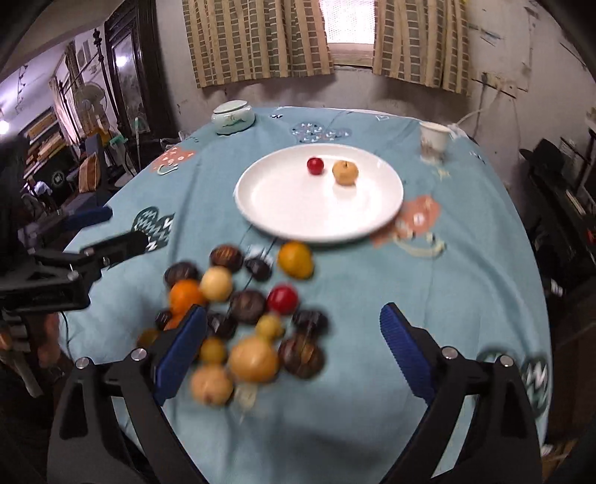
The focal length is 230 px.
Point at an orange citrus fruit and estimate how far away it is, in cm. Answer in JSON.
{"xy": [295, 260], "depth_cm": 24.2}
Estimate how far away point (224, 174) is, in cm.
43.8
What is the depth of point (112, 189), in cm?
186.0
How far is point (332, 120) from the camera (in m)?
0.58
